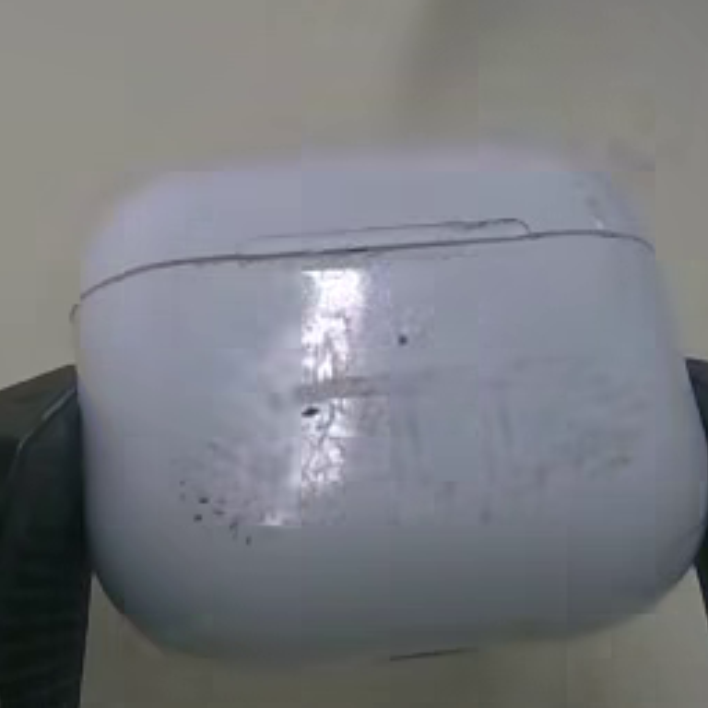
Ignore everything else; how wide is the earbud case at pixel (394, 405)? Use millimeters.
About 49mm, judging by the image.
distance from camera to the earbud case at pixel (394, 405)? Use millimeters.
About 83mm.
